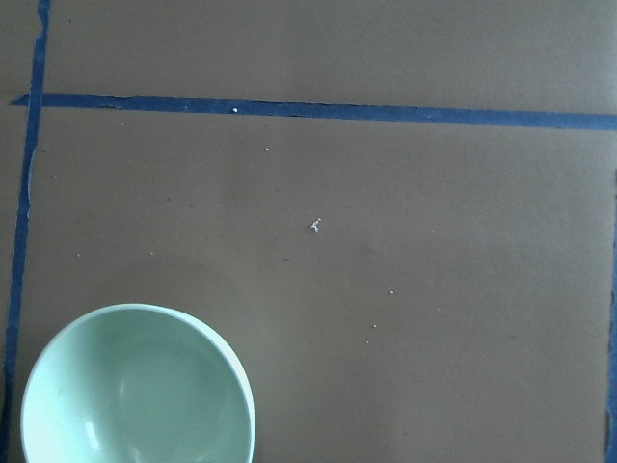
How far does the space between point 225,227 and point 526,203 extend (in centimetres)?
19.7

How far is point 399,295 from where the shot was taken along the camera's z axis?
0.290 metres

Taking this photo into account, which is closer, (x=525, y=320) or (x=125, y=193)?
(x=525, y=320)

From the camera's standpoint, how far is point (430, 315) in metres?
0.288

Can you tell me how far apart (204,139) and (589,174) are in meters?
0.251

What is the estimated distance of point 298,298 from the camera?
297 millimetres

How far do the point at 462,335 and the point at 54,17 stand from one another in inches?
14.18

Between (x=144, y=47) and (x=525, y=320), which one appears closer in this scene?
(x=525, y=320)

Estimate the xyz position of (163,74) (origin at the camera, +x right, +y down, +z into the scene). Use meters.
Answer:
(-0.102, -0.108, 0.311)

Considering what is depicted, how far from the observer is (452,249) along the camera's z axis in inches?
11.32

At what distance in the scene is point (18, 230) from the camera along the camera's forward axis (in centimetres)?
32.0

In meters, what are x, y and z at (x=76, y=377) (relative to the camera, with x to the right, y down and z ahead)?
(-0.145, 0.092, 0.278)

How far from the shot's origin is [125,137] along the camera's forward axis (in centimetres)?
31.3

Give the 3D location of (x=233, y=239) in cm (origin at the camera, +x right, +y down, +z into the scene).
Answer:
(-5.2, 0.7, 30.3)

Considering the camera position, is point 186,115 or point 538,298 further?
point 186,115

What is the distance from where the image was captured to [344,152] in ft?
0.972

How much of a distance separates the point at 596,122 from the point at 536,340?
0.469 ft

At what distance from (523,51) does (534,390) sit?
0.215m

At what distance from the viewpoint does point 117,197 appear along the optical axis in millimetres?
312

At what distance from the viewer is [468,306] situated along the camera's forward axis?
11.26 inches

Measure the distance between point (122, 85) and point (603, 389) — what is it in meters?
0.375
